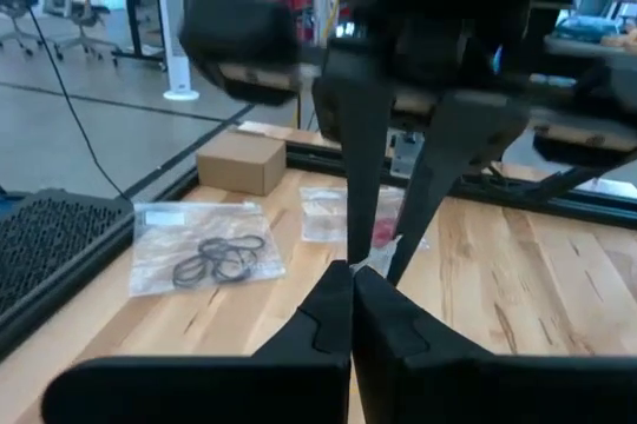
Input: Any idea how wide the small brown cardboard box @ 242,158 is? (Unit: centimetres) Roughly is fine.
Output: Probably around 13 centimetres.
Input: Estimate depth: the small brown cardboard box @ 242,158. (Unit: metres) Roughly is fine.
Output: 0.56 metres.
